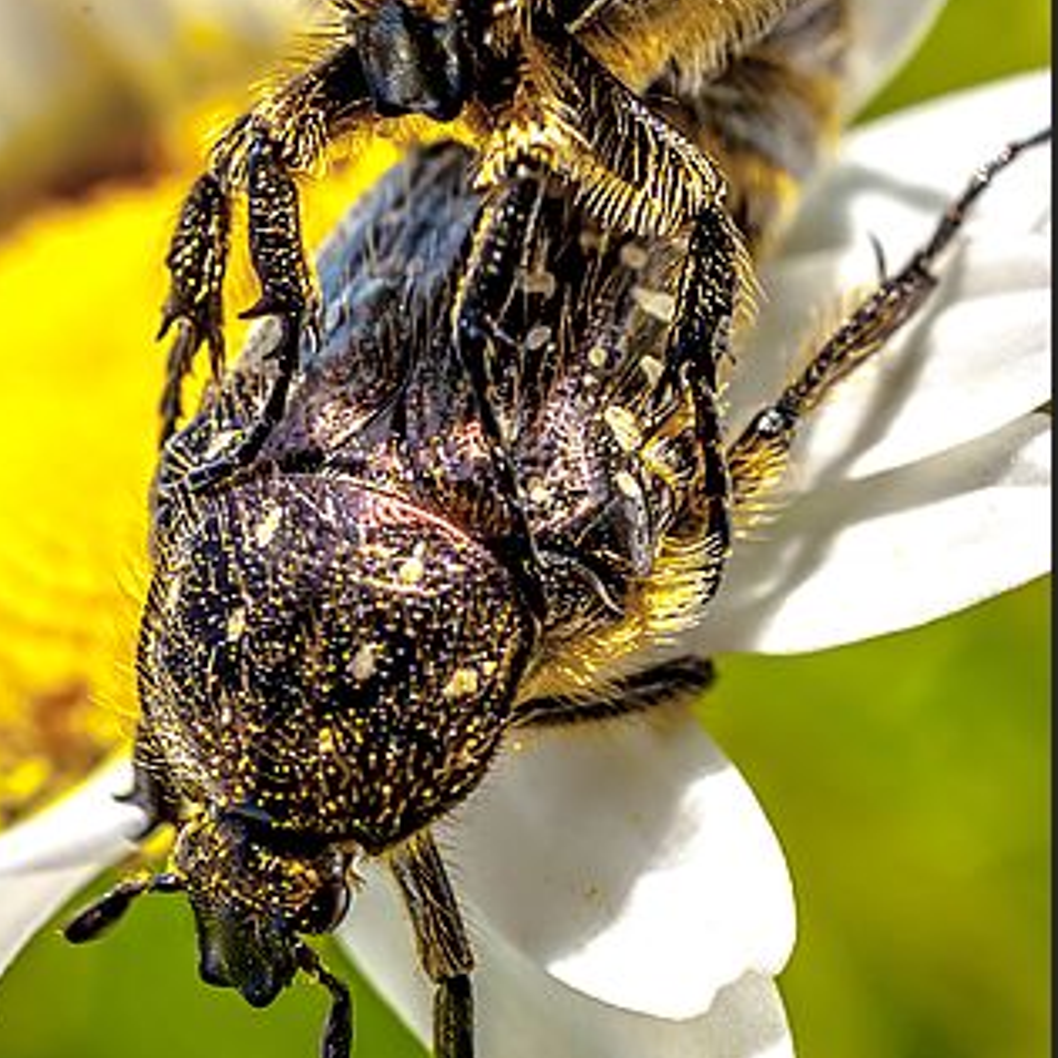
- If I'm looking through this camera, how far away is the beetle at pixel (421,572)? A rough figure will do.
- The camera is separated from the beetle at pixel (421,572) by 6 centimetres.
